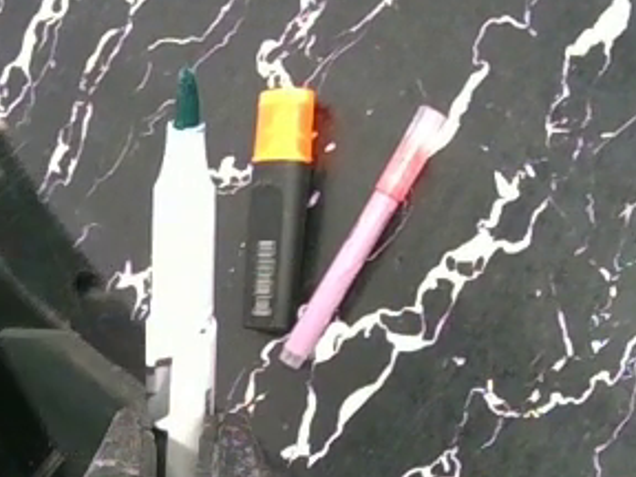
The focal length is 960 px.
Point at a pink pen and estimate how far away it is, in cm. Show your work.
Location: (425, 129)
Edges: (292, 366), (437, 113)
Apparent size = sqrt((437 - 292)^2 + (366 - 113)^2) = 292 px
True size: about 11.9 cm
Distance = focal length * true size / apparent size = 960 * 11.9 / 292 = 39.1 cm
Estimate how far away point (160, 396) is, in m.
0.137
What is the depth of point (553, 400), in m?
0.352
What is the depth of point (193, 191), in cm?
12.3
